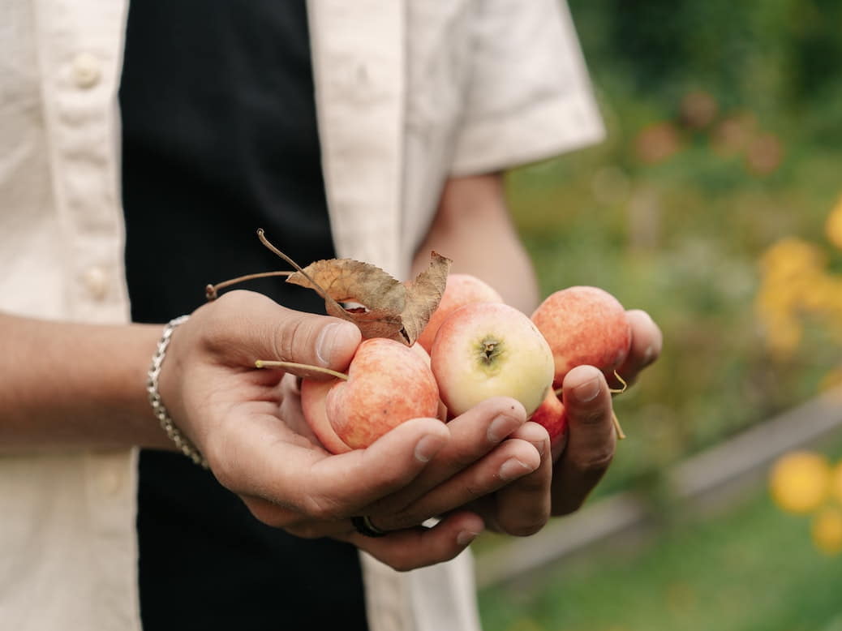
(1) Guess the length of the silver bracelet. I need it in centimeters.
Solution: 6.3 cm
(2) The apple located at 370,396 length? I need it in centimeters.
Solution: 5.5 cm
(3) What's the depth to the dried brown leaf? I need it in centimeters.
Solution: 59.6 cm
